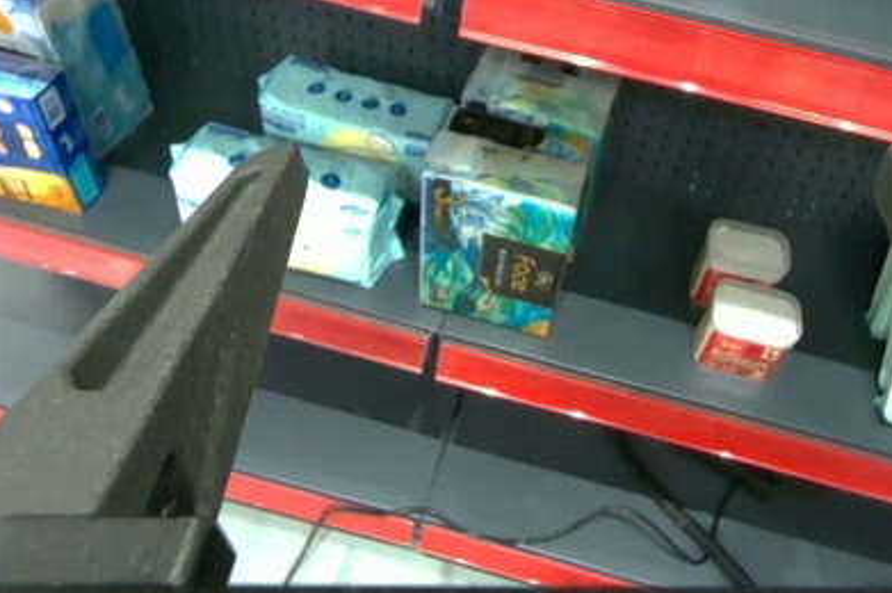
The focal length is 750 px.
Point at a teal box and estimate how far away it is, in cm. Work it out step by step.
Location: (503, 192)
Edge pixels: (422, 215), (568, 251)
Size in the image = √((568 - 422)² + (251 - 215)²) = 150 px
Real size ≈ 12.9 cm
Depth = focal length · real size / size in the image = 750 · 12.9 / 150 = 64.5 cm
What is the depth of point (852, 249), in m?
0.892
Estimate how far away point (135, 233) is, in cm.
74.3
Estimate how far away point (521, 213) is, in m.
0.616
